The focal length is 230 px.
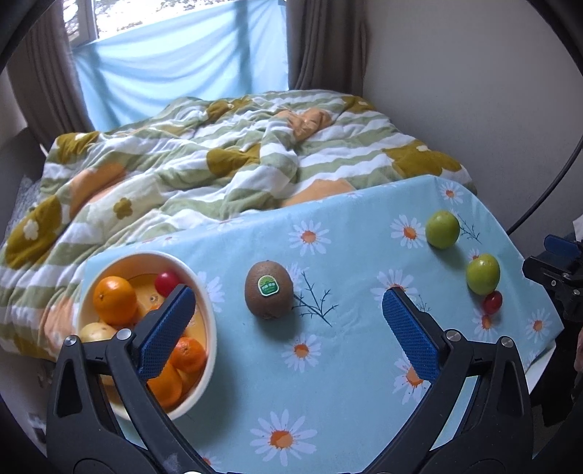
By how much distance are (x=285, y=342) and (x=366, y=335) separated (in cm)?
8.6

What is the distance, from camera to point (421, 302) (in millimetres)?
231

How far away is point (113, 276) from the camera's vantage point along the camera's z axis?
217mm

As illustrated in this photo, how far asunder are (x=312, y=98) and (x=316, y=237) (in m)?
0.96

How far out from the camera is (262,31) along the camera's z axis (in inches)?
35.05

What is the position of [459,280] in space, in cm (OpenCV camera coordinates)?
(23.2, 6.4, 24.4)

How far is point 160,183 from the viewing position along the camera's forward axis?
1.870 feet

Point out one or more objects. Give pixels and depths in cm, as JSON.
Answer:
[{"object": "table", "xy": [328, 401], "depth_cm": 17.5}, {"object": "cream bowl", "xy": [204, 303], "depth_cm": 20.0}, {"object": "brown kiwi", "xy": [269, 290], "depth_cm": 20.9}]

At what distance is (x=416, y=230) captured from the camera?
293mm

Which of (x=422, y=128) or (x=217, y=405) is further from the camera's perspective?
(x=422, y=128)

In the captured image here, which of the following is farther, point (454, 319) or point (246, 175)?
point (246, 175)

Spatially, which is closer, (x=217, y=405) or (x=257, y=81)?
(x=217, y=405)

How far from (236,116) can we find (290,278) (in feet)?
2.81

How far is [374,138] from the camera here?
2.373 feet

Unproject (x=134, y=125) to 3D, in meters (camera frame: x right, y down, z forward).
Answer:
(-0.831, -0.572, 0.865)

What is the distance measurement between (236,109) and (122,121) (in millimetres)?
862

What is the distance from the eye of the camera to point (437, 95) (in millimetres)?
655

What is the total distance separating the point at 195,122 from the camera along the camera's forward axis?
2.687ft
